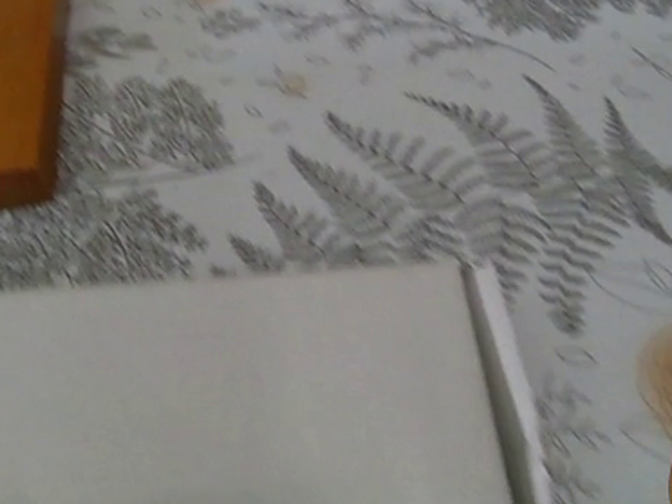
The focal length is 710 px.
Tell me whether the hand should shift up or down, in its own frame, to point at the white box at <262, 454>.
down
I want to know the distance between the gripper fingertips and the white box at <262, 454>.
5.0 centimeters
